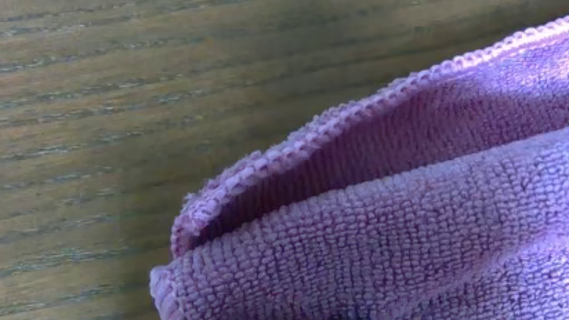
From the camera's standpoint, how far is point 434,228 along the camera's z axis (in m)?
0.082

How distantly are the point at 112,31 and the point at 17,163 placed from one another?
0.115ft

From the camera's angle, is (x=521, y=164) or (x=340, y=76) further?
(x=340, y=76)

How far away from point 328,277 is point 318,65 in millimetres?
50

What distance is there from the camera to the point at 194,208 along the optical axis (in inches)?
3.44

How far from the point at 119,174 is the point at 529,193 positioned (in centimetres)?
8.6

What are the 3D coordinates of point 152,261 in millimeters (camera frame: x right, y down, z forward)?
(-28, 22, 100)

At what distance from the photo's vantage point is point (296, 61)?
0.351ft

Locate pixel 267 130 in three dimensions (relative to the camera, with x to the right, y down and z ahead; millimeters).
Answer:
(-3, -7, 105)

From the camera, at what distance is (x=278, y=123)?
0.105 metres

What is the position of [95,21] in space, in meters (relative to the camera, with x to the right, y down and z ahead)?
(-0.041, -0.031, 0.109)

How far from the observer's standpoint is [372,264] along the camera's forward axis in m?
0.082

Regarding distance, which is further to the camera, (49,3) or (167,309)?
(49,3)

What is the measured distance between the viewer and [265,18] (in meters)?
0.108

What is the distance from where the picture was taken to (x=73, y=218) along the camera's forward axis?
4.01 inches

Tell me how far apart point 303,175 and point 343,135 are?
12 millimetres

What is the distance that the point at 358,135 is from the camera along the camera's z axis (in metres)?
0.095

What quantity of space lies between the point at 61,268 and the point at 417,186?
76 mm

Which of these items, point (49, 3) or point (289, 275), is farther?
point (49, 3)

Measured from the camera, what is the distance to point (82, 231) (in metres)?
0.101

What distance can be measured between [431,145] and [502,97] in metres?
0.021
